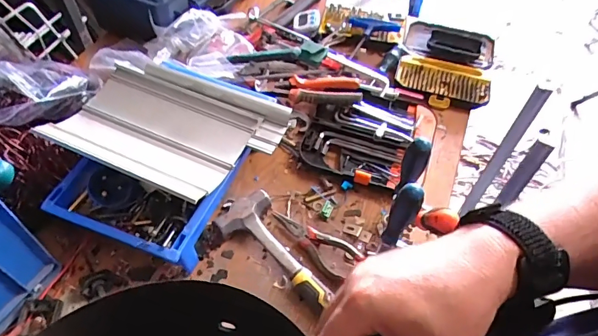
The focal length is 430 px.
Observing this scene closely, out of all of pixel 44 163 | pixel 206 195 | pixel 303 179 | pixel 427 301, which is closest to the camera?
pixel 427 301

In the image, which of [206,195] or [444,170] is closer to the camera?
[206,195]

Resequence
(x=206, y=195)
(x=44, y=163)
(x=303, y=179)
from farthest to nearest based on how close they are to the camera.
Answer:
1. (x=303, y=179)
2. (x=44, y=163)
3. (x=206, y=195)

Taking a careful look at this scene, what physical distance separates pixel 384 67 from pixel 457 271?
641mm

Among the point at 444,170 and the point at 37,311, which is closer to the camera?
the point at 37,311

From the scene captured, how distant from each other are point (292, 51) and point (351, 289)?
621mm

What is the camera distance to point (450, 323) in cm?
23.2

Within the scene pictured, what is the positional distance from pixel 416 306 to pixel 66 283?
525 millimetres

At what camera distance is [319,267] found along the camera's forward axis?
1.981 feet

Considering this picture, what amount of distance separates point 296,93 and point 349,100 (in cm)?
9.5

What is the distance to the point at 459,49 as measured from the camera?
833mm

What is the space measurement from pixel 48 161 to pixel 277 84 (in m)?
0.38

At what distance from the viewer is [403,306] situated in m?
0.23

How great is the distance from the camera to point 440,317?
23.2cm

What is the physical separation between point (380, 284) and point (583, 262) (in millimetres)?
130

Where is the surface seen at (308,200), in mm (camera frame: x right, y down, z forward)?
(15, 52, 675)

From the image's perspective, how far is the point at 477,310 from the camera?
0.23m

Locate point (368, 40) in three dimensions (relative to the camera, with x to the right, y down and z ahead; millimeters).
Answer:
(142, -261, 870)

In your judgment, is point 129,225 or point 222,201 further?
point 222,201

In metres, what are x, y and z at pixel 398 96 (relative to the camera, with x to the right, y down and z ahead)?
(0.185, -0.132, 0.787)

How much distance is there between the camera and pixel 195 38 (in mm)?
825

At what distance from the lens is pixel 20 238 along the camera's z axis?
52.5cm

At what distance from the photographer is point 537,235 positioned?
252mm
